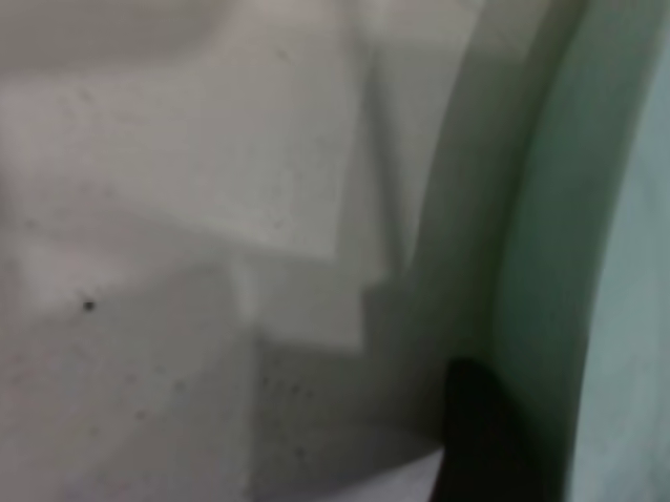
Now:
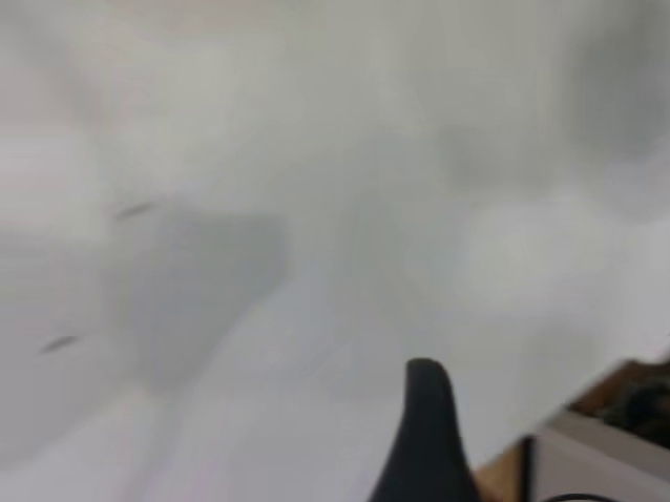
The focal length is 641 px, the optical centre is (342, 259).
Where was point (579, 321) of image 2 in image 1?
out of view
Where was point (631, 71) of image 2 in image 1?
out of view
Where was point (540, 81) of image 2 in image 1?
out of view
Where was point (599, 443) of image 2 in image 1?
out of view
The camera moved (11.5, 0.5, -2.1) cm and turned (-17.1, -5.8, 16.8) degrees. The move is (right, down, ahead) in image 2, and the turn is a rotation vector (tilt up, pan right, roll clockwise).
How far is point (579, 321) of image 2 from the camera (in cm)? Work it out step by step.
Match in image 1: out of view, so can't triangulate
Depth ≈ 36.9 cm
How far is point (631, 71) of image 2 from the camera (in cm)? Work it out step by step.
Match in image 1: out of view, so can't triangulate
Depth ≈ 33.8 cm
